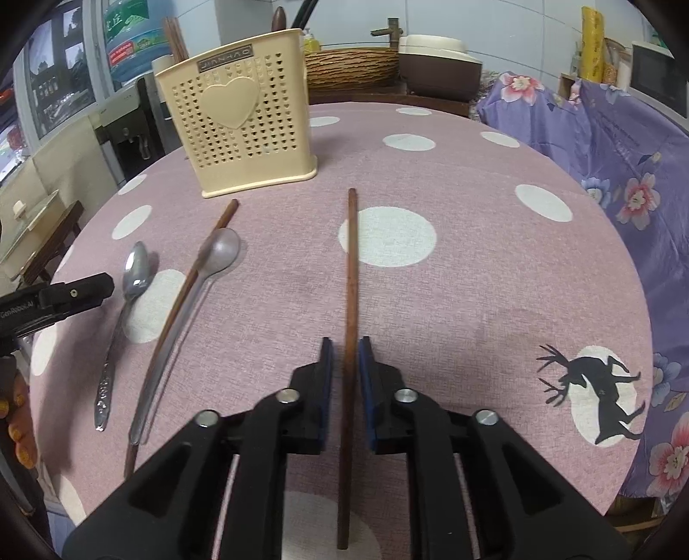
[request] Between the spot at (x=212, y=275) and the spot at (x=245, y=334), which is further from where the shot was taken?
1) the spot at (x=212, y=275)
2) the spot at (x=245, y=334)
[reply] 1
[request] Tell me how far into the scene the brown chopstick at (x=352, y=267) sits, measured from the camera.
1) 17.0 centimetres
2) 2.3 centimetres
3) 4.5 centimetres
4) 8.7 centimetres
[reply] 1
[request] What distance separates the spot at (x=212, y=275) from the spot at (x=245, y=334)?
1) 10.5 centimetres
2) 6.1 centimetres
[reply] 2
